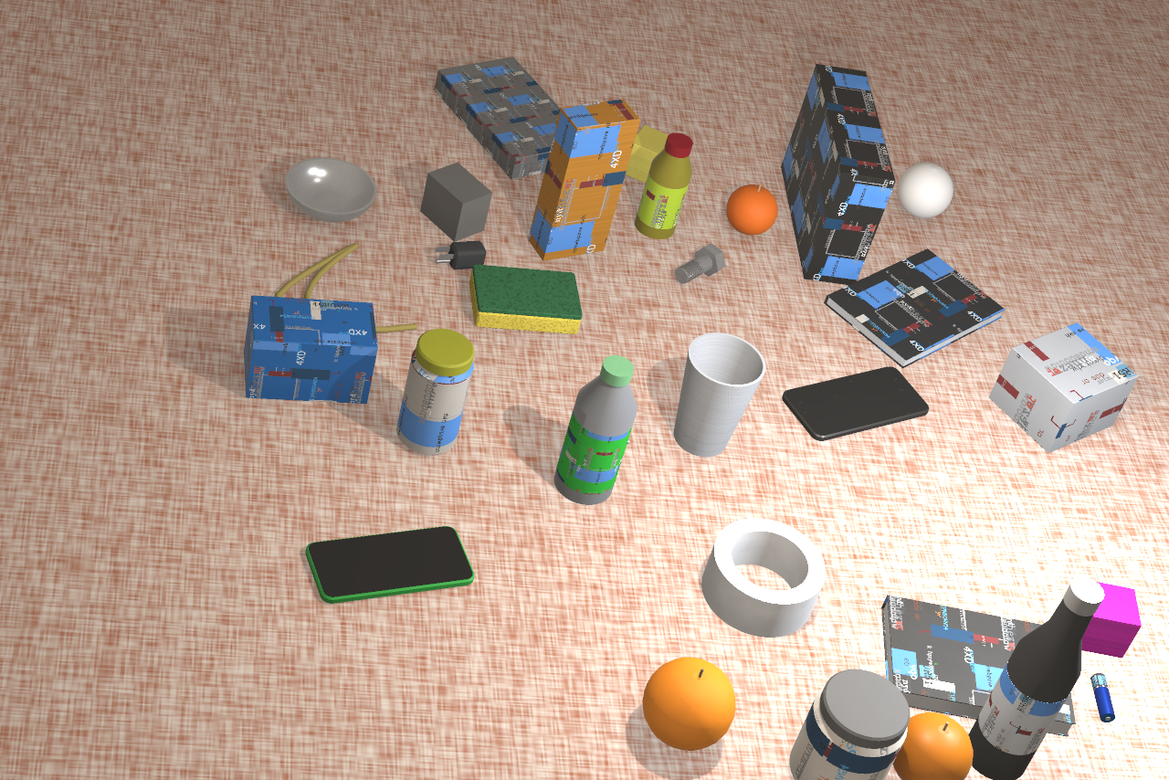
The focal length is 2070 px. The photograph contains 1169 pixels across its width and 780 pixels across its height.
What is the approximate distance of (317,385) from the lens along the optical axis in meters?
2.05

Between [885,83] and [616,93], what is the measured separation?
0.39 m

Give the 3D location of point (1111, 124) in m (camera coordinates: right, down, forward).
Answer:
(0.711, -0.358, 2.790)

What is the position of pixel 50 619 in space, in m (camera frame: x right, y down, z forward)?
(-0.463, 0.199, 1.797)

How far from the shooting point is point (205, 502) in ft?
6.35

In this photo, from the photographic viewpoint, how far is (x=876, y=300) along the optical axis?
2.37 metres

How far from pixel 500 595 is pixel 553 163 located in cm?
54.2

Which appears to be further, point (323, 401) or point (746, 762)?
point (323, 401)

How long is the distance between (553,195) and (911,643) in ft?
2.10

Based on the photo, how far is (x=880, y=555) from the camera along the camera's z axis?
6.816ft

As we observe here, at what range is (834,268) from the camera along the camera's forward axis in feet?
7.81

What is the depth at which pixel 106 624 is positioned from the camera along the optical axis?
1806mm

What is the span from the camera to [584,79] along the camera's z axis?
8.519ft

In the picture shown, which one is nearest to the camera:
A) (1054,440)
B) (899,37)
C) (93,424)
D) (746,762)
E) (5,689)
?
(5,689)

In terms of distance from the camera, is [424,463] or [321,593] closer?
[321,593]

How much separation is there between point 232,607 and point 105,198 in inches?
23.10

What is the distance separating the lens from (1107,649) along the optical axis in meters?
2.04
